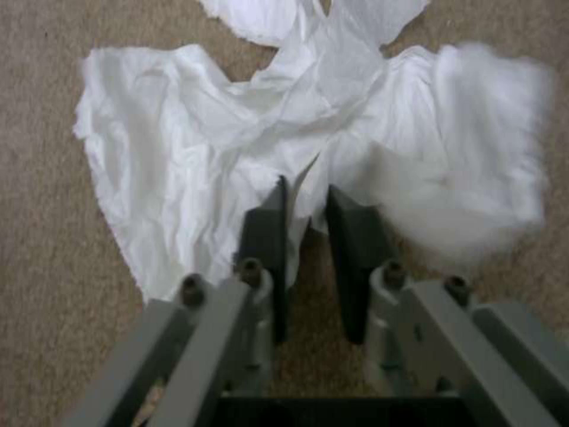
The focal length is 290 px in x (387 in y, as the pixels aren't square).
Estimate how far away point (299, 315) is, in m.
0.129
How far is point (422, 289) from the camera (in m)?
0.075
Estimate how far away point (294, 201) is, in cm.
12.3
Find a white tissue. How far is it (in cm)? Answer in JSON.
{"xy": [195, 160], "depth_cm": 12.9}
